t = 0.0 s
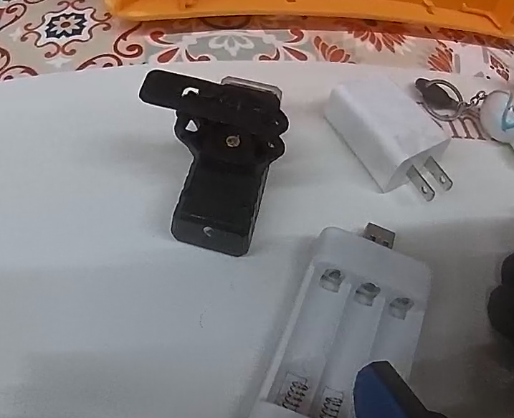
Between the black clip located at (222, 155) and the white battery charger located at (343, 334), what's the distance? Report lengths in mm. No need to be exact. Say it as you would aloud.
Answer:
seventy-four millimetres
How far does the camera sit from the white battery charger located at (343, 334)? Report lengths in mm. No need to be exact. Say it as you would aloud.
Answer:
one hundred forty-four millimetres
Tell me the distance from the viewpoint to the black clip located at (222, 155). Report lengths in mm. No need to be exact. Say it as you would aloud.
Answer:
one hundred fifty-one millimetres
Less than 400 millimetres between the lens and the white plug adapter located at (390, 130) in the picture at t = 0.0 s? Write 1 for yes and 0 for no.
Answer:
1
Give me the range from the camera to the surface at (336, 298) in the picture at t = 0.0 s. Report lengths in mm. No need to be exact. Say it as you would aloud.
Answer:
one hundred fifty millimetres
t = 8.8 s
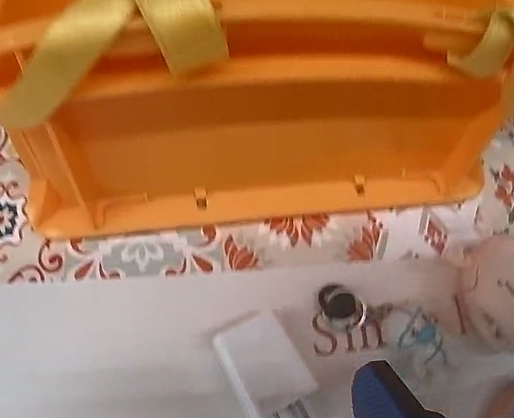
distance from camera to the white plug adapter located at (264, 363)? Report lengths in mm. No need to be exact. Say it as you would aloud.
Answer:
one hundred ninety-seven millimetres
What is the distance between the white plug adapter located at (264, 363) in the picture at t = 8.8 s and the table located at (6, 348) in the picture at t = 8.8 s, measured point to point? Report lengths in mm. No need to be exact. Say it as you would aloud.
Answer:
one hundred thirty-nine millimetres
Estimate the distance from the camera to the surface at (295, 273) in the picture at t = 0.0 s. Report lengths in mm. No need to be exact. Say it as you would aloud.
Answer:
one hundred sixty-one millimetres
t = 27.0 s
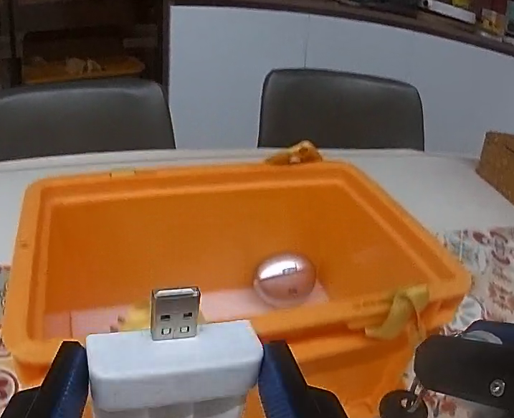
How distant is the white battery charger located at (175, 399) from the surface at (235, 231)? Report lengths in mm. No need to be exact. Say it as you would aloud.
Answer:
two hundred ninety-three millimetres
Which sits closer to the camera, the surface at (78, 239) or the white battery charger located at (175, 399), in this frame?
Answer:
the white battery charger located at (175, 399)
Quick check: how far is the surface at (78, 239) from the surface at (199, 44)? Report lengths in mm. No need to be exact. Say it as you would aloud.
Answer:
eight hundred eighty-seven millimetres
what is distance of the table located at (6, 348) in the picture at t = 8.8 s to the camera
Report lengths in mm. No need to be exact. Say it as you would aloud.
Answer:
two hundred two millimetres
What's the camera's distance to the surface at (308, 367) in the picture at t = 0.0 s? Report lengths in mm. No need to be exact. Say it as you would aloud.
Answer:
one hundred thirty-seven millimetres
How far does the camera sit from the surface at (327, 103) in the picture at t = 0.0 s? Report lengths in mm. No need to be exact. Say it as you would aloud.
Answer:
one hundred ninety-three millimetres
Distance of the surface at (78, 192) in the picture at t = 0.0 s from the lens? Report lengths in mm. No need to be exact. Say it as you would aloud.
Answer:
one hundred sixty-six millimetres
